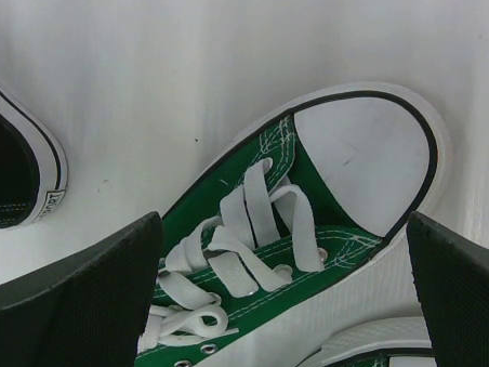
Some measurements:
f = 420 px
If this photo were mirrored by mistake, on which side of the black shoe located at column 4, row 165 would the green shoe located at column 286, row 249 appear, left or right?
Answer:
left
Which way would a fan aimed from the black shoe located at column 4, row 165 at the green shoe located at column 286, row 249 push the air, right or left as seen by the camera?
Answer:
right
